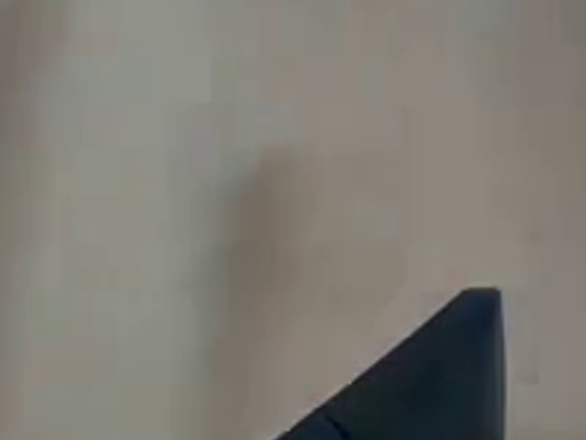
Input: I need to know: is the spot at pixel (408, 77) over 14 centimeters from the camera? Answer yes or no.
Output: Yes
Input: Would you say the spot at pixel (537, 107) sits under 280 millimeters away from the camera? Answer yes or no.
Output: Yes
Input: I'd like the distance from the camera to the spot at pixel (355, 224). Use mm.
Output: Approximately 195 millimeters
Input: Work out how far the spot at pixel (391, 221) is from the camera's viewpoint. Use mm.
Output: Approximately 193 millimeters
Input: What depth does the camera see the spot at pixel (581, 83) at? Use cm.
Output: Approximately 19.2 centimeters
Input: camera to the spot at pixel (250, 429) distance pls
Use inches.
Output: Approximately 7.4 inches
